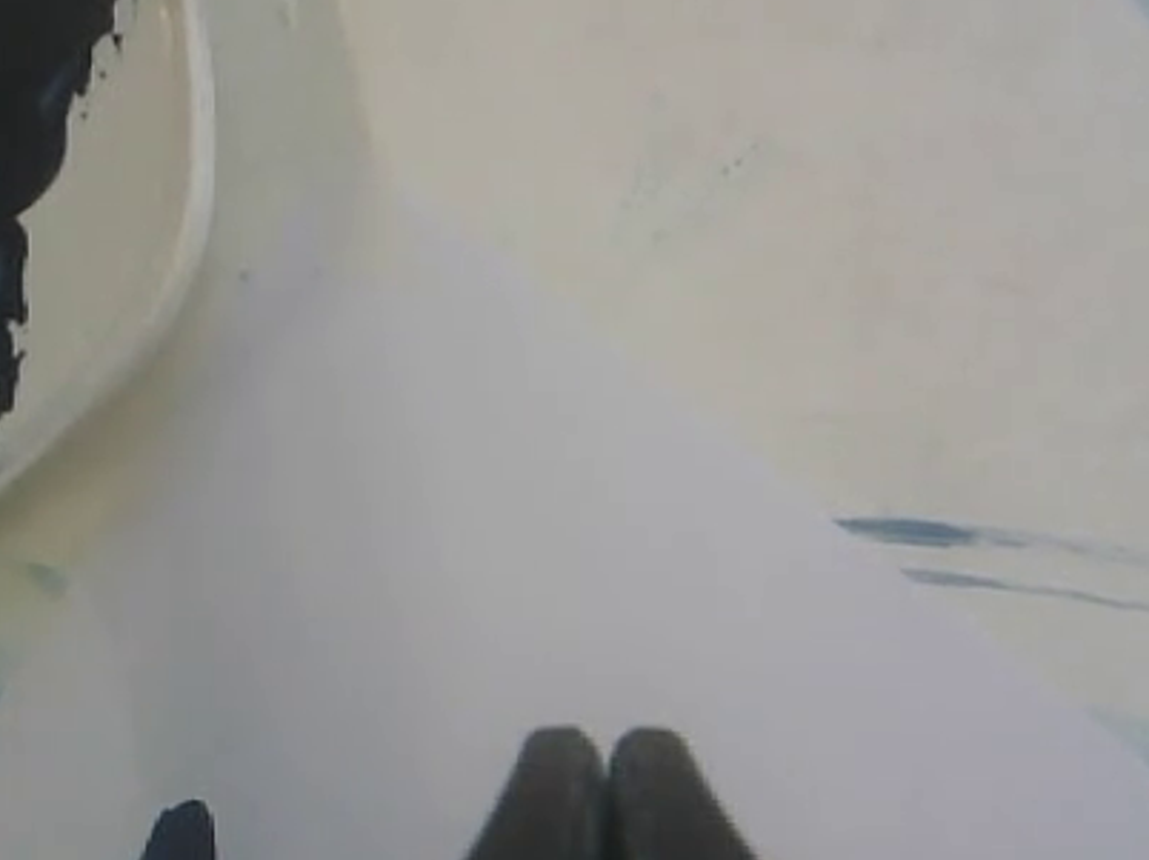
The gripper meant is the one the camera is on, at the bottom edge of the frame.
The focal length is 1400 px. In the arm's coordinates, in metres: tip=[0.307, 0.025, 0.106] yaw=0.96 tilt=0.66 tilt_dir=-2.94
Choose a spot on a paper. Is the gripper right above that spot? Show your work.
Paper: pixel (430, 538)
Spot straight below the gripper: (895, 746)
Gap right in the image ≈ -0.082 m
Gap up in the image ≈ 0.029 m
Image right, in the arm's axes = (cos(yaw), sin(yaw)) = (cos(0.96), sin(0.96)) = (0.574, 0.819)
Image up, in the arm's axes = (-sin(yaw), cos(yaw)) = (-0.819, 0.574)
Move = gap right * image right + gap up * image up = -0.082 * (0.574, 0.819) + 0.029 * (-0.819, 0.574) = (-0.071, -0.051) m
Goal = tip + move = (0.307, 0.025) + (-0.071, -0.051) = (0.236, -0.026) m
Length of the move = sqrt((-0.071)^2 + (-0.051)^2) = 0.087 m
Lined up (within 0.02 m)? 0.087 >= 0.02, so no
